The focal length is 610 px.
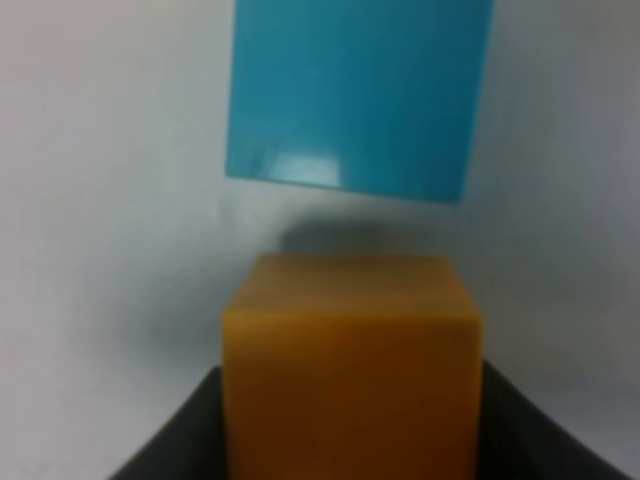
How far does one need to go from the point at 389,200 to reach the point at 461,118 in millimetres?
31

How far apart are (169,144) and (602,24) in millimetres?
95

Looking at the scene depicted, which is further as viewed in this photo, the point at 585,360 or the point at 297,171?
the point at 585,360

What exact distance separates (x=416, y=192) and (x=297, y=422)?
0.152ft

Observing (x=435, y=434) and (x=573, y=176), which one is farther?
(x=573, y=176)

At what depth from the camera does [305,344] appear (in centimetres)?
10.1

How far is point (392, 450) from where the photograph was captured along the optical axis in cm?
10.6

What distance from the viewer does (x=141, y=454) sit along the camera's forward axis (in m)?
0.100

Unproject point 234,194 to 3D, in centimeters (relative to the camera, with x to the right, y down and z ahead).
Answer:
(-2.0, -1.1, 14.2)

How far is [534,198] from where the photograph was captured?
130 millimetres

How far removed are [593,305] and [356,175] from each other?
61 mm

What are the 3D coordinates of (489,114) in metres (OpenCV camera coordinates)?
(0.035, -0.027, 0.129)

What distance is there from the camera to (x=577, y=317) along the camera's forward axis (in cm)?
13.3

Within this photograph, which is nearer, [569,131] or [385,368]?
[385,368]

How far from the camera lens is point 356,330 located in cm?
10.0

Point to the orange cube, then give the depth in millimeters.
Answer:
[350, 371], 102 millimeters

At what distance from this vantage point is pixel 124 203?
144 mm

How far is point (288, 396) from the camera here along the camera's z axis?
0.104 m
